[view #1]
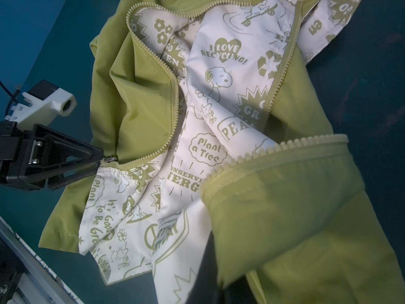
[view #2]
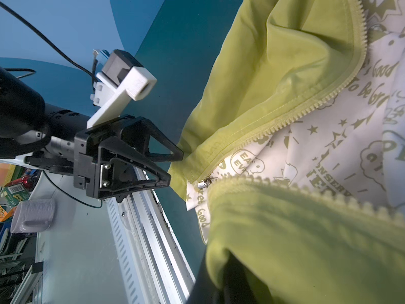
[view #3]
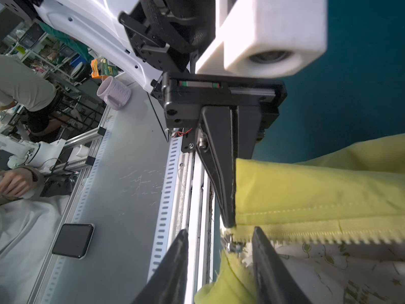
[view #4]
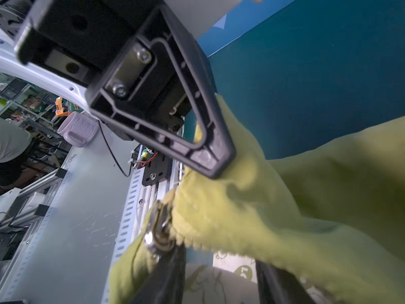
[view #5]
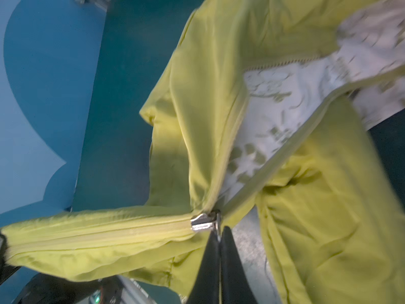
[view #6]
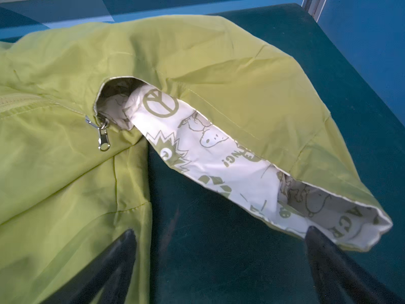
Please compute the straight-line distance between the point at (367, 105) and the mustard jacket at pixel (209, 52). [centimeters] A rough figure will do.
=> 23
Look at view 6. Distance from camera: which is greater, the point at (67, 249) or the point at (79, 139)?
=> point at (79, 139)
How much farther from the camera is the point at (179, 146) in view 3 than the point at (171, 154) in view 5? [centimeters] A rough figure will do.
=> 17
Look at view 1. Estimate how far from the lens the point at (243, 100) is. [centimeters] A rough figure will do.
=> 20
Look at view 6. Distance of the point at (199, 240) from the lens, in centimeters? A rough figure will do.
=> 16
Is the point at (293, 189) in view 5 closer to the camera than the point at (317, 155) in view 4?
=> no
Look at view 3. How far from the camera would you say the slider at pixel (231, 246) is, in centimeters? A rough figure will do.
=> 11
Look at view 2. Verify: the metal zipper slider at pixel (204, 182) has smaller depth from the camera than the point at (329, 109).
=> no
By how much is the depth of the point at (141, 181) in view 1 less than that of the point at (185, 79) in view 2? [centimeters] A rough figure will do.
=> 11
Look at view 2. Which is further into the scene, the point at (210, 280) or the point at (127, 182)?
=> point at (127, 182)
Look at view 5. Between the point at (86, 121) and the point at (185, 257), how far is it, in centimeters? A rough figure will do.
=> 58
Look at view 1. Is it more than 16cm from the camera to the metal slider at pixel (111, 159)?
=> yes
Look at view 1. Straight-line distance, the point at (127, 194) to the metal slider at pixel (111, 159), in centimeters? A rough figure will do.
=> 6
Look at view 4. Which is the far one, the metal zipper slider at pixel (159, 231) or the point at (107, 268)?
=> point at (107, 268)
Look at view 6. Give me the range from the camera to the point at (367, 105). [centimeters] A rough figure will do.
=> 21
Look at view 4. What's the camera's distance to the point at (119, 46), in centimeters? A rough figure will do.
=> 9
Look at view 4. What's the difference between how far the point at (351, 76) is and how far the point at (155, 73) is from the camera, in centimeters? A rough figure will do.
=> 14
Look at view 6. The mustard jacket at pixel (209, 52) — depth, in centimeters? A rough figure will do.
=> 16
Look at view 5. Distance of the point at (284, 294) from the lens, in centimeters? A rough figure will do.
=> 20
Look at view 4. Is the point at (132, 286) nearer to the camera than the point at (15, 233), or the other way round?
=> point at (132, 286)
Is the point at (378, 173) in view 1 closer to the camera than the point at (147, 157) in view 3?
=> yes
